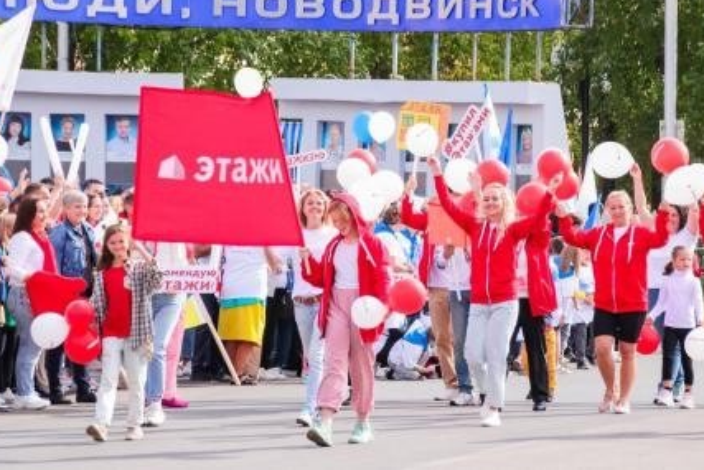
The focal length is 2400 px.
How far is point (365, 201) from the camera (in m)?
16.000
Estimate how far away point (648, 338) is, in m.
19.078
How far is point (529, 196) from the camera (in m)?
17.625
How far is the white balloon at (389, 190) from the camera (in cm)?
1614.1
